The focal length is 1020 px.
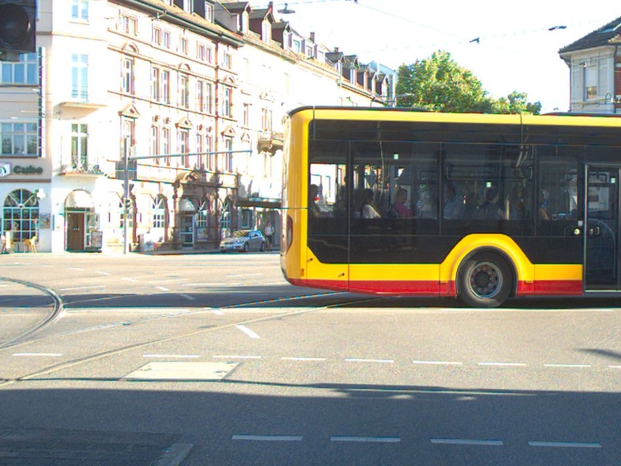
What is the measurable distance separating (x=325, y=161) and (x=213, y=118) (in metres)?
55.6

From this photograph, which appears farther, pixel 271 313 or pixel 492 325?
pixel 271 313

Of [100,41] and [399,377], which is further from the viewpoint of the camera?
[100,41]

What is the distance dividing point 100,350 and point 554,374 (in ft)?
15.9

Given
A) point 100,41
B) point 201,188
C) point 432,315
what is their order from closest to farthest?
point 432,315, point 100,41, point 201,188

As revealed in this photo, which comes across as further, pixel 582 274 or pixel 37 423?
pixel 582 274

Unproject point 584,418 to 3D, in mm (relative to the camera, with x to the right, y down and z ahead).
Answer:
(2112, 1367, 7731)

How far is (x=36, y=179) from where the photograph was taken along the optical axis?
58711 millimetres

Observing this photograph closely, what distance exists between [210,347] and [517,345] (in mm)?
3624

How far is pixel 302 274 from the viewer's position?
1686cm

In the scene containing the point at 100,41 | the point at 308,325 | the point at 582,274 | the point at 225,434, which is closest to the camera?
the point at 225,434

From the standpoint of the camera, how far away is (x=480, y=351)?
11382mm

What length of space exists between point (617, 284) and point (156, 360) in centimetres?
973

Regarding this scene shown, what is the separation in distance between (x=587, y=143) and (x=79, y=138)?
45911 millimetres

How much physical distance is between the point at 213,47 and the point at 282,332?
6238 cm

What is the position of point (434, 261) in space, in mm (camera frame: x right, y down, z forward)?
(2087, 451, 16988)

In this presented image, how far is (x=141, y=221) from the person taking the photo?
210ft

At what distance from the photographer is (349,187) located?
16868 mm

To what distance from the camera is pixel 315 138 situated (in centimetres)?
1676

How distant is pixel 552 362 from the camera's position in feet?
35.0

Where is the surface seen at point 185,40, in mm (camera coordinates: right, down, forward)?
(-8378, -12380, 69614)

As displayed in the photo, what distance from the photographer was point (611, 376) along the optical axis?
9.85 meters

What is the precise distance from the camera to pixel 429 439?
7.12 metres
